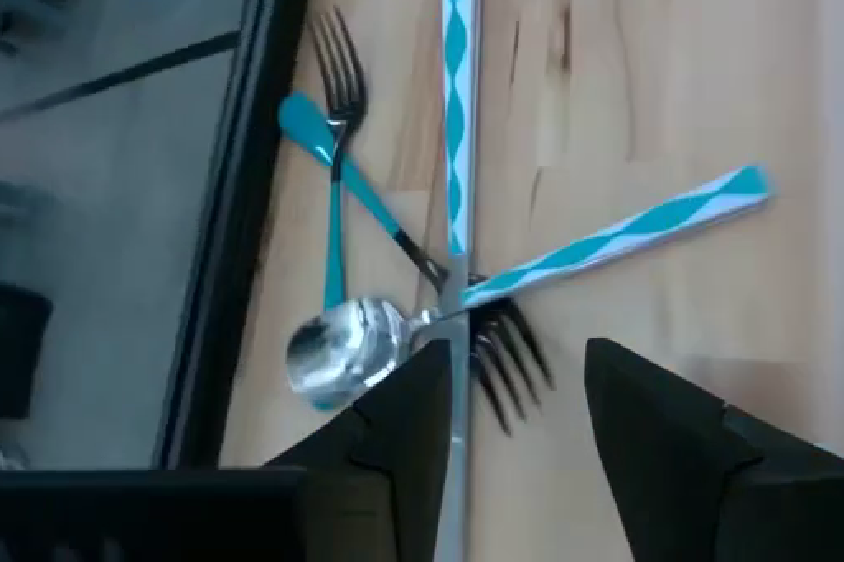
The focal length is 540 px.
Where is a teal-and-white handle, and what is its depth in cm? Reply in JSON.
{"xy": [737, 190], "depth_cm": 15.0}
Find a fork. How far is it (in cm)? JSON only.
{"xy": [330, 37], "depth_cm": 26.4}
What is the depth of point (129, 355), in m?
1.812
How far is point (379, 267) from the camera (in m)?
0.219
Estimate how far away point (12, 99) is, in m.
2.820
